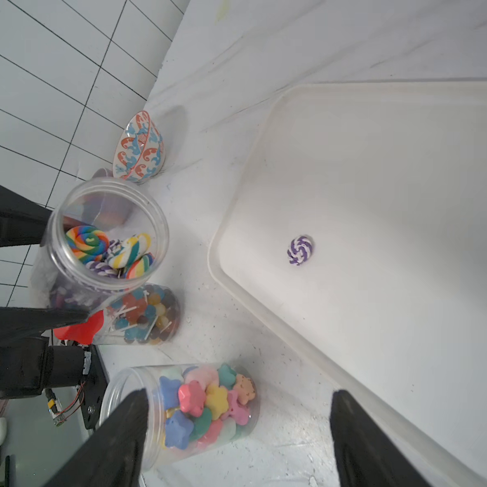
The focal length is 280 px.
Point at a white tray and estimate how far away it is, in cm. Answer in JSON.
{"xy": [464, 194], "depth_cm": 18.8}
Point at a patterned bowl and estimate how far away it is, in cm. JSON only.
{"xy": [137, 163], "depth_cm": 44.2}
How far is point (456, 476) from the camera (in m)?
0.160
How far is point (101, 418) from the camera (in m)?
0.209
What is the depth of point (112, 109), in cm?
62.8
